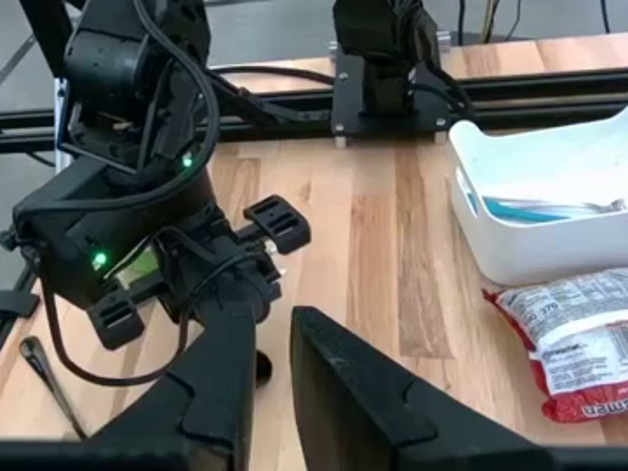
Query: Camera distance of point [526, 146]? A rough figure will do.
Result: around 56 cm
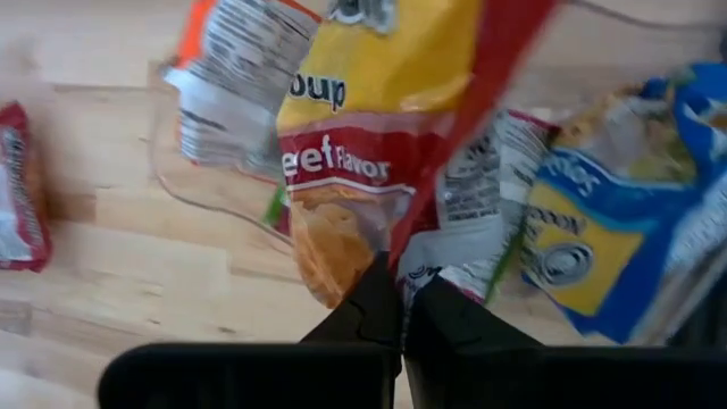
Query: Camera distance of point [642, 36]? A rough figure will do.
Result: around 23 cm
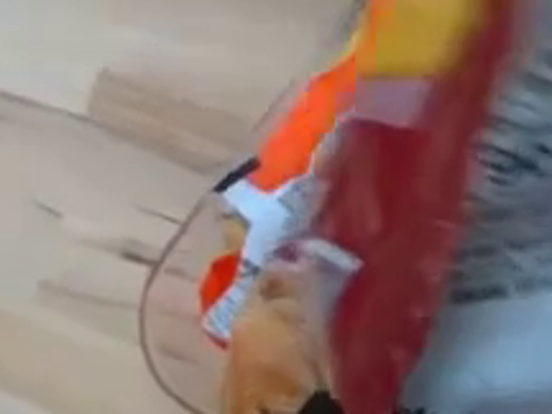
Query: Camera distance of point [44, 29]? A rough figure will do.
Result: around 40 cm
